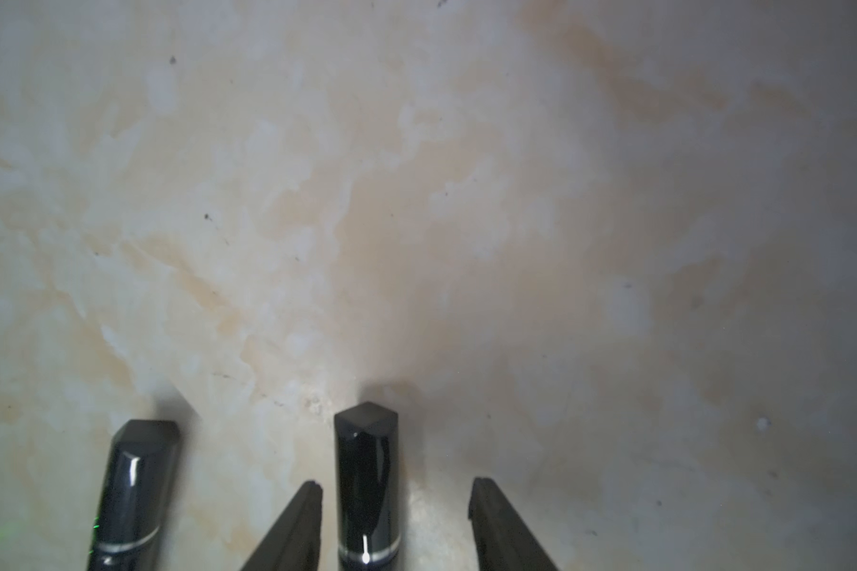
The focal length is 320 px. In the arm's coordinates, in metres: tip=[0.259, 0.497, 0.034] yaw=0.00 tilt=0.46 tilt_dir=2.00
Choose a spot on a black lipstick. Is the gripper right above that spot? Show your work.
Black lipstick: pixel (367, 484)
Where the gripper would land: (398, 482)
Error right in the picture ~ -0.008 m
Error up in the picture ~ 0.001 m
Picture right, in the arm's axes = (cos(yaw), sin(yaw)) = (cos(0.00), sin(0.00)) = (1.000, 0.000)
Picture up, in the arm's axes = (-sin(yaw), cos(yaw)) = (0.000, 1.000)
Move = error right * picture right + error up * picture up = -0.008 * (1.000, 0.000) + 0.001 * (0.000, 1.000) = (-0.008, 0.001) m
Goal = tip + move = (0.259, 0.497) + (-0.008, 0.001) = (0.251, 0.498) m
Distance to move = sqrt((-0.008)**2 + 0.001**2) = 0.008 m
Lined up (within 0.02 m)? 0.008 < 0.02, so yes
